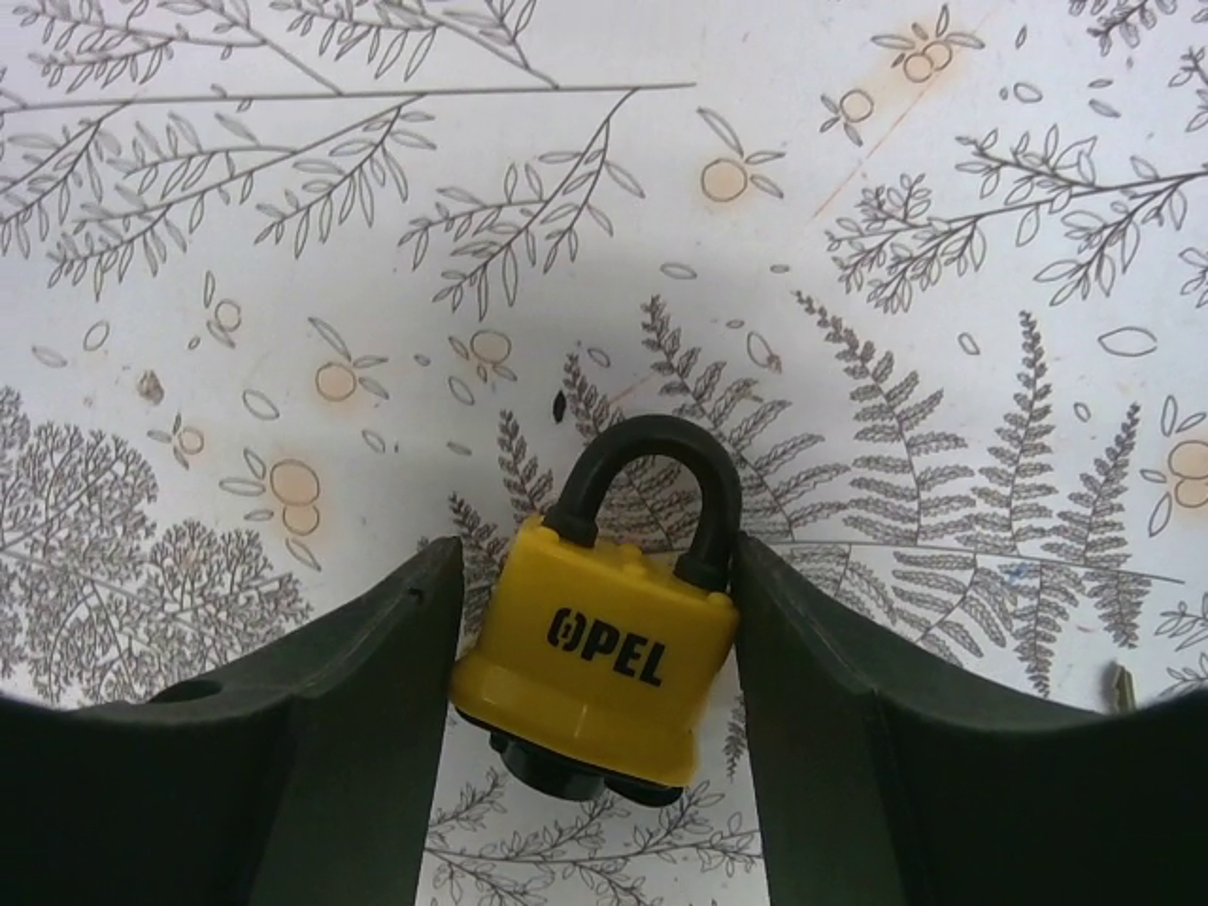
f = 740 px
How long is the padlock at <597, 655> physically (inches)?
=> 2.8in
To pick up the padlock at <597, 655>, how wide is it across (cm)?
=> 4.2cm
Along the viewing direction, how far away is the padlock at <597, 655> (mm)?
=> 129mm
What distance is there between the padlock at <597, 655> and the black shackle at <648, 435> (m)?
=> 0.040m
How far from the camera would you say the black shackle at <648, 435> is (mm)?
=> 136mm
